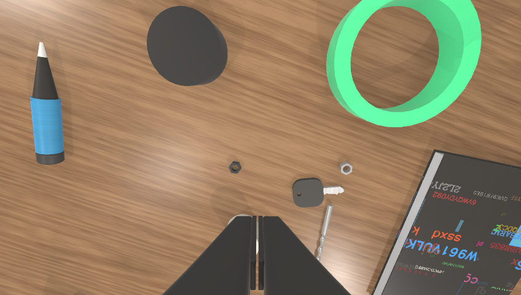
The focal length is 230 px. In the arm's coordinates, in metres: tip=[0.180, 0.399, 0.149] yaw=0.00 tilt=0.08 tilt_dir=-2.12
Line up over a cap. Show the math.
Cap: at (186, 47)
Going straight down, the gripper lands at: (263, 147)
Gap right in the image: about -0.053 m
Gap up in the image: about 0.078 m
Image right, in the arm's axes = (cos(yaw), sin(yaw)) = (cos(0.00), sin(0.00)) = (1.000, 0.000)
Image up, in the arm's axes = (-sin(yaw), cos(yaw)) = (0.000, 1.000)
Move = gap right * image right + gap up * image up = -0.053 * (1.000, 0.000) + 0.078 * (0.000, 1.000) = (-0.053, 0.078) m
Target = tip + move = (0.180, 0.399) + (-0.053, 0.078) = (0.127, 0.477) m
Length of the move = sqrt((-0.053)^2 + 0.078^2) = 0.094 m
Already lined up (within 0.02 m)? 0.094 >= 0.02, so no
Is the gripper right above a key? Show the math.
Key: at (311, 192)
Going straight down, the gripper lands at: (263, 147)
Gap right in the image: about 0.045 m
Gap up in the image: about -0.041 m
Image right, in the arm's axes = (cos(yaw), sin(yaw)) = (cos(0.00), sin(0.00)) = (1.000, 0.000)
Image up, in the arm's axes = (-sin(yaw), cos(yaw)) = (0.000, 1.000)
Move = gap right * image right + gap up * image up = 0.045 * (1.000, 0.000) + (-0.041) * (0.000, 1.000) = (0.045, -0.041) m
Target = tip + move = (0.180, 0.399) + (0.045, -0.041) = (0.225, 0.358) m
Length of the move = sqrt(0.045^2 + (-0.041)^2) = 0.061 m
Lined up (within 0.02 m)? 0.061 >= 0.02, so no
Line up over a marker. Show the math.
Marker: at (47, 114)
Going straight down, the gripper lands at: (263, 147)
Gap right in the image: about -0.176 m
Gap up in the image: about 0.029 m
Image right, in the arm's axes = (cos(yaw), sin(yaw)) = (cos(0.00), sin(0.00)) = (1.000, 0.000)
Image up, in the arm's axes = (-sin(yaw), cos(yaw)) = (0.000, 1.000)
Move = gap right * image right + gap up * image up = -0.176 * (1.000, 0.000) + 0.029 * (0.000, 1.000) = (-0.176, 0.029) m
Target = tip + move = (0.180, 0.399) + (-0.176, 0.029) = (0.004, 0.428) m
Length of the move = sqrt((-0.176)^2 + 0.029^2) = 0.178 m
Already lined up (within 0.02 m)? 0.178 >= 0.02, so no
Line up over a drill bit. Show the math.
Drill bit: at (324, 229)
Going straight down, the gripper lands at: (263, 147)
Gap right in the image: about 0.060 m
Gap up in the image: about -0.080 m
Image right, in the arm's axes = (cos(yaw), sin(yaw)) = (cos(0.00), sin(0.00)) = (1.000, 0.000)
Image up, in the arm's axes = (-sin(yaw), cos(yaw)) = (0.000, 1.000)
Move = gap right * image right + gap up * image up = 0.060 * (1.000, 0.000) + (-0.080) * (0.000, 1.000) = (0.060, -0.080) m
Target = tip + move = (0.180, 0.399) + (0.060, -0.080) = (0.240, 0.319) m
Length of the move = sqrt(0.060^2 + (-0.080)^2) = 0.100 m
Already lined up (within 0.02 m)? 0.100 >= 0.02, so no
